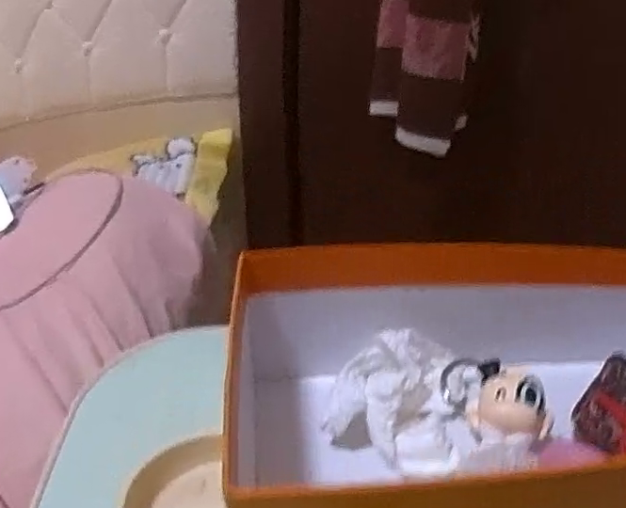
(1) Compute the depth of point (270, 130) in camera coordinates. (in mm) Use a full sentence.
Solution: The image puts point (270, 130) at a depth of 749 mm.
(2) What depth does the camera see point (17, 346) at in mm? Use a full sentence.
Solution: From where the picture was taken, point (17, 346) is about 443 mm away.
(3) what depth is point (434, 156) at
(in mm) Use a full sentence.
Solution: The z-distance from the camera to point (434, 156) is 761 mm.
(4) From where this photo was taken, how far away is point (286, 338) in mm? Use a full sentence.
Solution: The z-distance from the camera to point (286, 338) is 252 mm.
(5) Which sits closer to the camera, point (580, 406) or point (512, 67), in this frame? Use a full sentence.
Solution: Of point (512, 67) and point (580, 406), the one nearer the lens is point (580, 406).
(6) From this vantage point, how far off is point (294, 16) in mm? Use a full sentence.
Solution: The image puts point (294, 16) at a depth of 690 mm.
